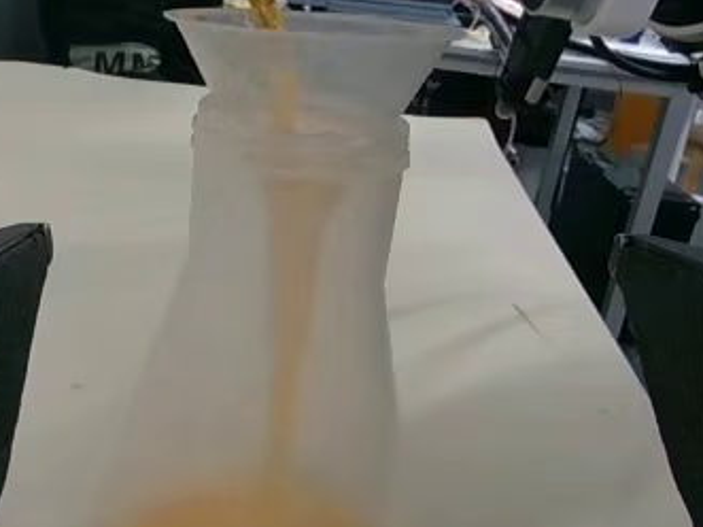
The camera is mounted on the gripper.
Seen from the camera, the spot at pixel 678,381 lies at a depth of 9.1 cm.
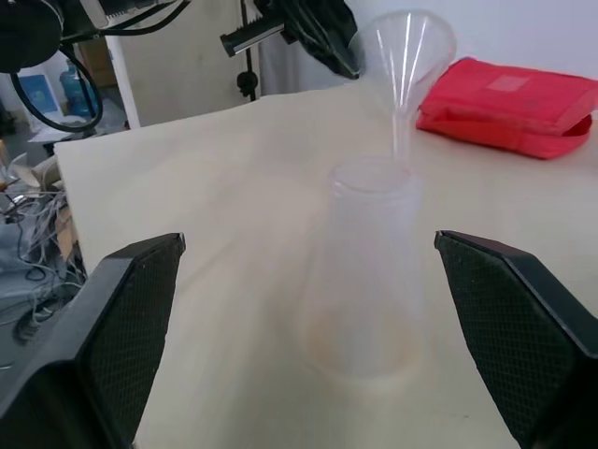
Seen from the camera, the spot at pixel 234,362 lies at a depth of 24.9 cm.
